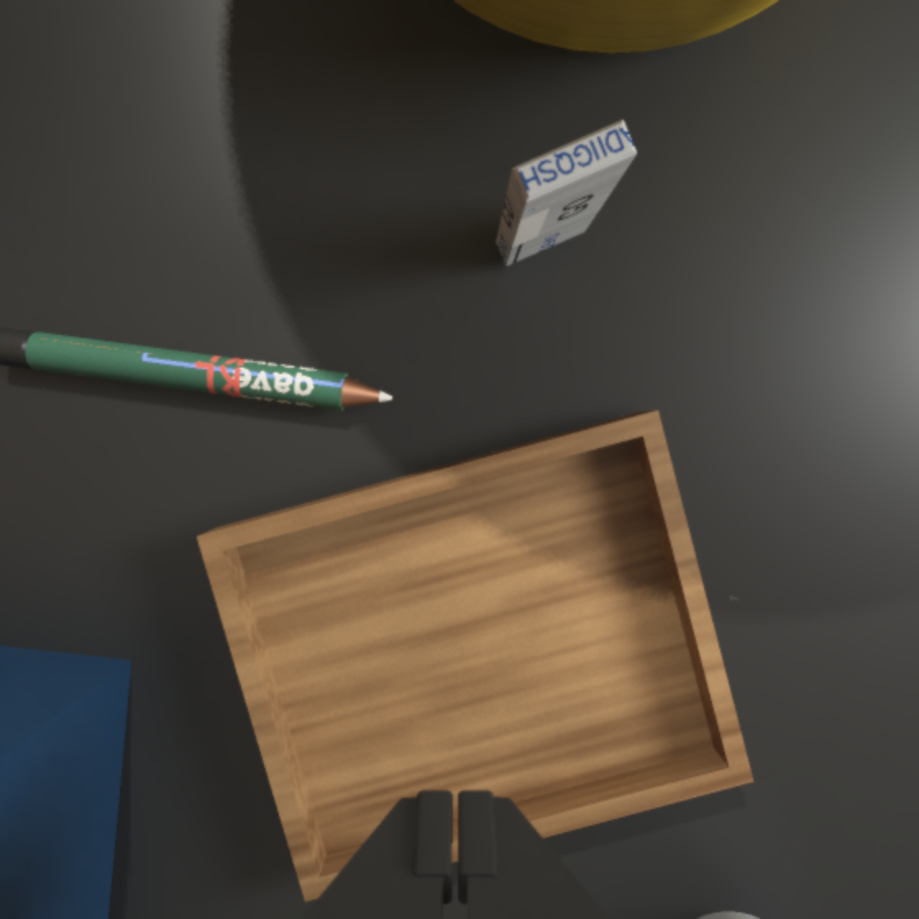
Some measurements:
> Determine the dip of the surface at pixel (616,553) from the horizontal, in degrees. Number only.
0
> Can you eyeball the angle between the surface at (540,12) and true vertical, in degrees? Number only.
15
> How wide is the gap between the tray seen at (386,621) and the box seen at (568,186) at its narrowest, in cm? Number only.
5
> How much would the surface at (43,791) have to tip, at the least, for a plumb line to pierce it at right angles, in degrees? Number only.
90
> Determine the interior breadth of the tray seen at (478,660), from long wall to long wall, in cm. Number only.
9
